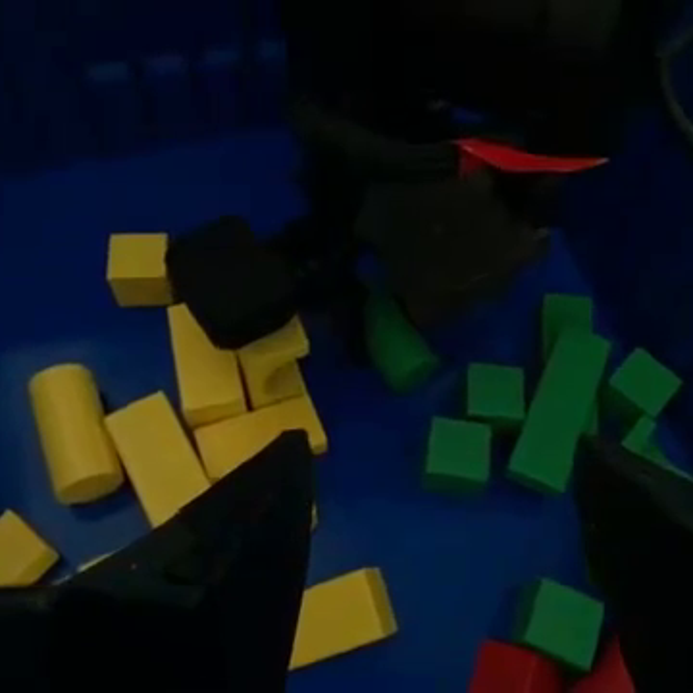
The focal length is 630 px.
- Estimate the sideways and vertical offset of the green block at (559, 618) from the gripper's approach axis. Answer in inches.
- right 2.7 inches, down 6.0 inches
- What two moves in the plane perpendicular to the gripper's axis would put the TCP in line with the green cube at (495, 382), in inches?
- right 2.0 inches, down 3.0 inches
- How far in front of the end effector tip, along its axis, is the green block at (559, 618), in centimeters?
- 12.1 centimeters
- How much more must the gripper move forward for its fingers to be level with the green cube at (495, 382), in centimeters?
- 20.4 centimeters
